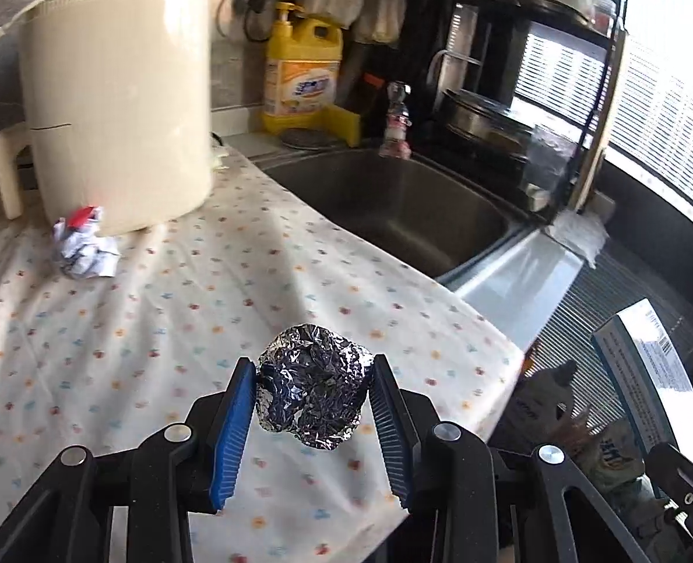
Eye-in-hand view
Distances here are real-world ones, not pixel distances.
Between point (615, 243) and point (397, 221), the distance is 49.3 cm.
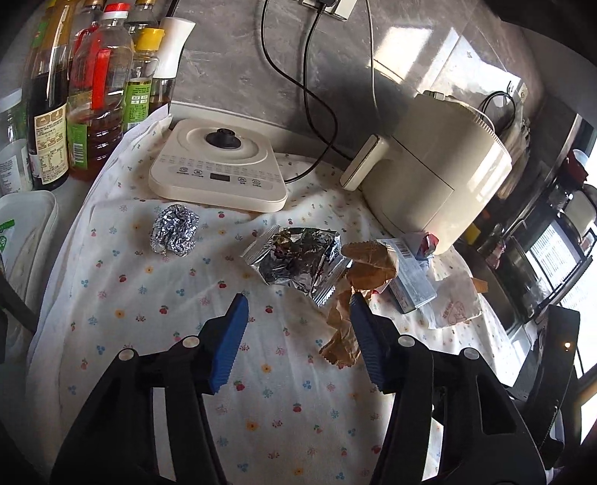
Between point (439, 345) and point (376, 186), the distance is 28.3 cm.
